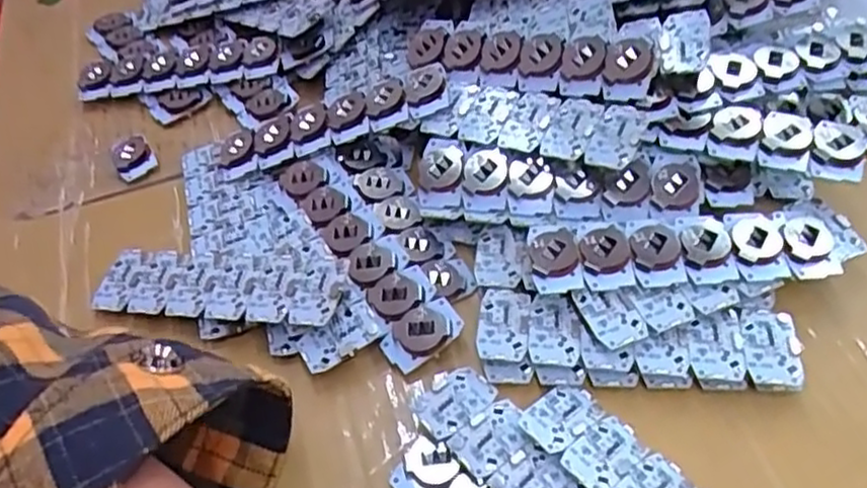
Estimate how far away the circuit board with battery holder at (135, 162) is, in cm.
33.7
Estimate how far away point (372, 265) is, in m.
0.28
